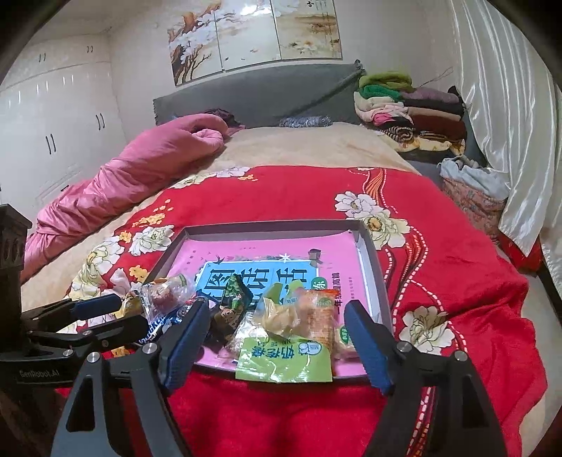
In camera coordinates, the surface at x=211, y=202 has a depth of 48.2 centimetres.
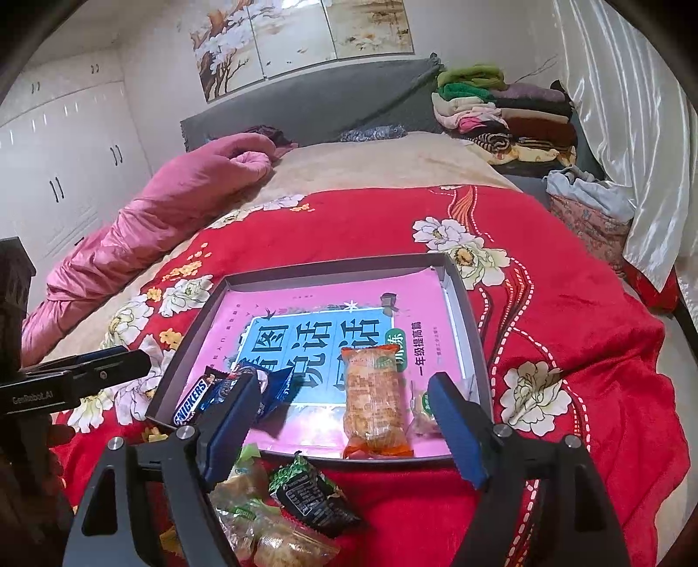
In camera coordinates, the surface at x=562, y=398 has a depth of 16.3 centimetres.
